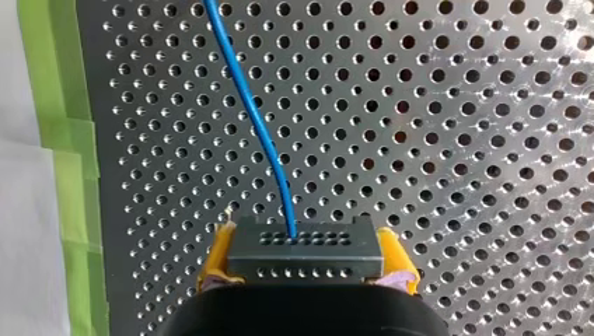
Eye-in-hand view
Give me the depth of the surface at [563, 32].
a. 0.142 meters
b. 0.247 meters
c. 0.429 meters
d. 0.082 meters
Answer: b
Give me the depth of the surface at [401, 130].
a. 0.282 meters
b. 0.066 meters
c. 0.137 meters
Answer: a
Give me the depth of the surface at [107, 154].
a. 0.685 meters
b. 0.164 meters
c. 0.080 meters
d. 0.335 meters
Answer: d
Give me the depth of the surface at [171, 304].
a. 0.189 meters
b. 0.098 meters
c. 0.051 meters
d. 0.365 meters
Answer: d
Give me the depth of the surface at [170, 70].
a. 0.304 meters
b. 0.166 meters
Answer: a
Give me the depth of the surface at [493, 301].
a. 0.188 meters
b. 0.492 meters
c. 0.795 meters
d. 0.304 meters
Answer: d
